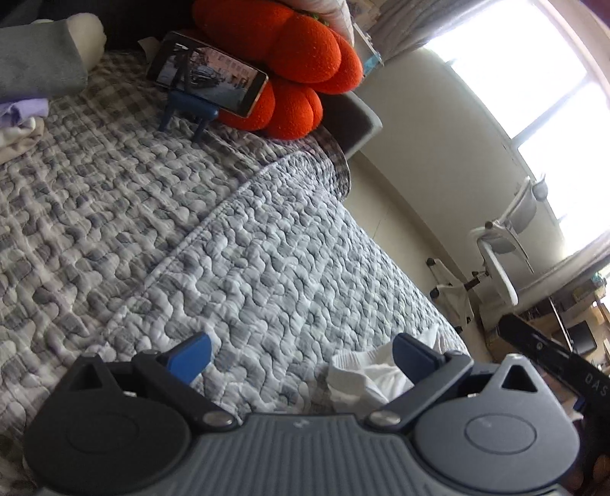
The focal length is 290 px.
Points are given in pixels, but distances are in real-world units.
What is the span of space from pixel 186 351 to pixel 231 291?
139 mm

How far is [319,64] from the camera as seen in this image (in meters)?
0.36

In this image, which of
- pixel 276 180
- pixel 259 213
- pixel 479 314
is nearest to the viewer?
pixel 259 213

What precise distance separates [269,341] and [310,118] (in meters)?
0.42

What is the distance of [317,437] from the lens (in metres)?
0.06

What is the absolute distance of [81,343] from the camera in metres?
0.15

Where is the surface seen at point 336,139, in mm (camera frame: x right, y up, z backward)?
(91, 316, -646)

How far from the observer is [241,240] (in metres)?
0.29

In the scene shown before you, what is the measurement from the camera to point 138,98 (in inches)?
11.87

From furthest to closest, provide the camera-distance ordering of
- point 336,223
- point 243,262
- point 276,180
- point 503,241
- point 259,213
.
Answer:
point 503,241 → point 336,223 → point 276,180 → point 259,213 → point 243,262

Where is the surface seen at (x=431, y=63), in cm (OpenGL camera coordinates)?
(92.4, 144.2, -145.9)

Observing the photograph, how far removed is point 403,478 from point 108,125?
41.2cm

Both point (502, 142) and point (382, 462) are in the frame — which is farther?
point (502, 142)

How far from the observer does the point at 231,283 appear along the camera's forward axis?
0.25 metres

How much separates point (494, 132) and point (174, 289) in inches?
87.54

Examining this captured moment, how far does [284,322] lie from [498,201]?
2185 millimetres

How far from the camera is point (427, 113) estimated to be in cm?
166.3

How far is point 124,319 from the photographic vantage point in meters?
0.18

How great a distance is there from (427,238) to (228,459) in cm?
231.0

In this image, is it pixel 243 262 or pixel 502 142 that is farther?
pixel 502 142

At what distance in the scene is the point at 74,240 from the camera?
190 millimetres

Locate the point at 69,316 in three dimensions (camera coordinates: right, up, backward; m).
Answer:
(-0.169, -0.035, -0.157)
